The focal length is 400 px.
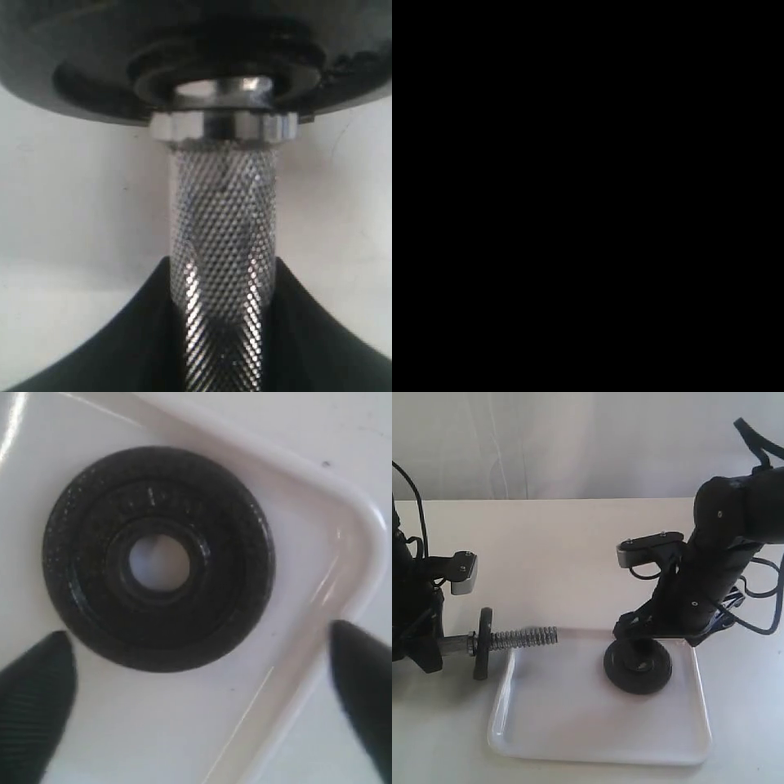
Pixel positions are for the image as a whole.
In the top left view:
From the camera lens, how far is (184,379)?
9.0 cm

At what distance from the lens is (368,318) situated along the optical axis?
0.157 m

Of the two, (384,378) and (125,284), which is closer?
(384,378)

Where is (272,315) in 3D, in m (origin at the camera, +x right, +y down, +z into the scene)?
(0.017, 0.026, 0.090)

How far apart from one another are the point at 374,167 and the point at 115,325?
11.1 centimetres

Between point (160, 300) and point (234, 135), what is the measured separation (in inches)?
1.52

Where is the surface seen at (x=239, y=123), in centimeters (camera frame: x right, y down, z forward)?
(0.8, -1.4, 7.6)

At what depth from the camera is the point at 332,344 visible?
0.073 m

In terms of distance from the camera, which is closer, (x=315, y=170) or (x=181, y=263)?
(x=181, y=263)

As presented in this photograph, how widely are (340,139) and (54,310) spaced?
11.7 cm

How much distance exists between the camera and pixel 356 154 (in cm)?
14.5

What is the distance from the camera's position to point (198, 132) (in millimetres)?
77

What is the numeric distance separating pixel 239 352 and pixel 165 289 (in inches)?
0.82

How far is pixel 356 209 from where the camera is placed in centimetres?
14.8

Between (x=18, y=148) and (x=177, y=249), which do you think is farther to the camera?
(x=18, y=148)

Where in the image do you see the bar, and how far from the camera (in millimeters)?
[221, 221], 81 millimeters

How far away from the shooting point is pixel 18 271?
0.450 feet

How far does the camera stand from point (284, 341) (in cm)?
8.1
